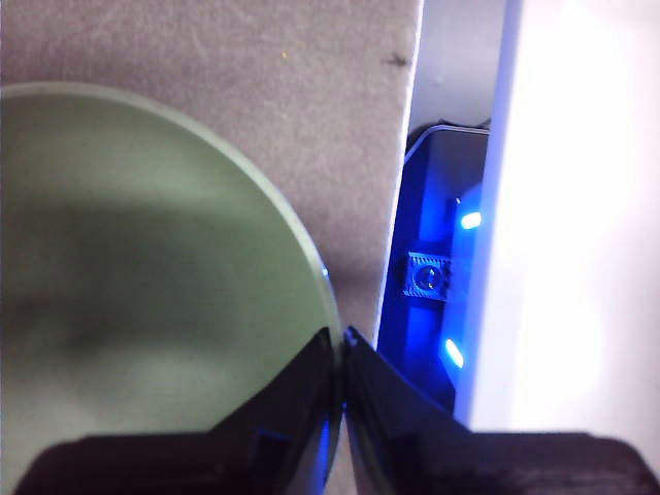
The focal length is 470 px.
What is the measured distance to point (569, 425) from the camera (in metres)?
0.229

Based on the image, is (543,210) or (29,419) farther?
(543,210)

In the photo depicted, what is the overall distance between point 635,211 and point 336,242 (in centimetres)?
14.6

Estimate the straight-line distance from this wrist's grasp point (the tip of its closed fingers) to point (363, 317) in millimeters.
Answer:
70

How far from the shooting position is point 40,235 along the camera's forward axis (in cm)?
16.3

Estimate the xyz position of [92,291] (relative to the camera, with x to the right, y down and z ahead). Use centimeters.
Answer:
(-8.9, 1.6, 17.2)

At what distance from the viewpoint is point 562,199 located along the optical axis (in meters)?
0.224

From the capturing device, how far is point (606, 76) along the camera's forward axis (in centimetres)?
22.5

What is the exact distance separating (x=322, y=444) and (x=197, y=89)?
0.503 ft

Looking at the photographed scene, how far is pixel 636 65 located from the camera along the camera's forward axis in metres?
0.225

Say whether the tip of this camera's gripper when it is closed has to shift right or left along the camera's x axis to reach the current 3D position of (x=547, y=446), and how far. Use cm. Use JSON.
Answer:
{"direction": "right", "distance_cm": 2.5}

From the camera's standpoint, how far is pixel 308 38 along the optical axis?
0.198 meters

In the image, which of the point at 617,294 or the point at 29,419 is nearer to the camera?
the point at 29,419

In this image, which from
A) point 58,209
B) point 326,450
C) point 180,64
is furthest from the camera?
point 180,64

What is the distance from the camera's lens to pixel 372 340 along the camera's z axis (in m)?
0.202

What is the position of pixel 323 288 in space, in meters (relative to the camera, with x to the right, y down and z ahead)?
(-0.004, 0.012, 0.138)

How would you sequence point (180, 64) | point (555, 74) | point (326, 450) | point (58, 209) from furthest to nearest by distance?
1. point (555, 74)
2. point (180, 64)
3. point (58, 209)
4. point (326, 450)

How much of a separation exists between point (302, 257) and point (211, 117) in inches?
3.49

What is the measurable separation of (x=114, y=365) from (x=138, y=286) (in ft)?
0.103

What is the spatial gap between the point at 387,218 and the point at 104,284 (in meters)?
0.113

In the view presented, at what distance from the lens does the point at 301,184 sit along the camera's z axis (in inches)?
7.85

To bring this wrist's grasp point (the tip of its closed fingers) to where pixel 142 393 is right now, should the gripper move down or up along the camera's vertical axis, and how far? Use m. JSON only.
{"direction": "down", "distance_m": 0.026}

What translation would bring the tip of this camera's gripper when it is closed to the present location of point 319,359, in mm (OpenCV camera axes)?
(-4, -1, -23)

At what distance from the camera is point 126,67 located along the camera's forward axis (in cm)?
19.7

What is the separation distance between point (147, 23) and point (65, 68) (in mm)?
40

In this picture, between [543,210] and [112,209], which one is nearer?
[112,209]

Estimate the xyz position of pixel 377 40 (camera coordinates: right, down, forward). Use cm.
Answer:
(1.7, -8.7, 19.7)
